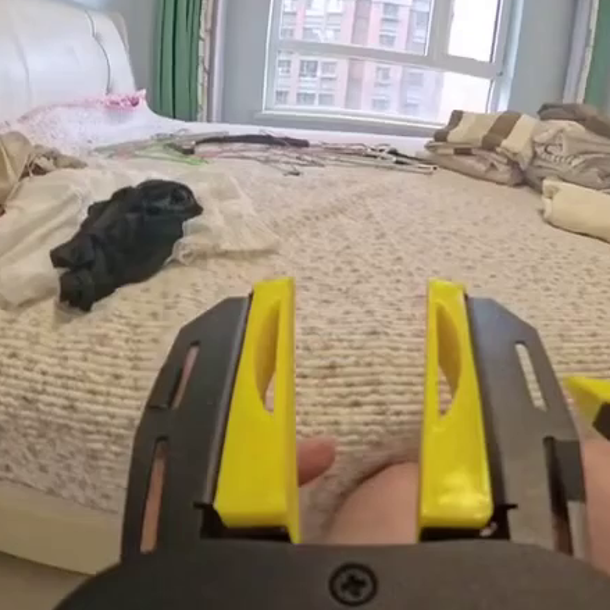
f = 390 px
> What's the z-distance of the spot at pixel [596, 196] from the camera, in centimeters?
79.7
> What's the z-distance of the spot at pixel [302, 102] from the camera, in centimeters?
277.4
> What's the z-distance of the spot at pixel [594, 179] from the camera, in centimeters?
94.6
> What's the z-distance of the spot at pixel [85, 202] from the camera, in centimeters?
58.1
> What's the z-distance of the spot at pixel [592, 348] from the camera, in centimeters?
40.6
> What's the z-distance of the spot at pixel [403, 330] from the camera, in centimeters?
43.3
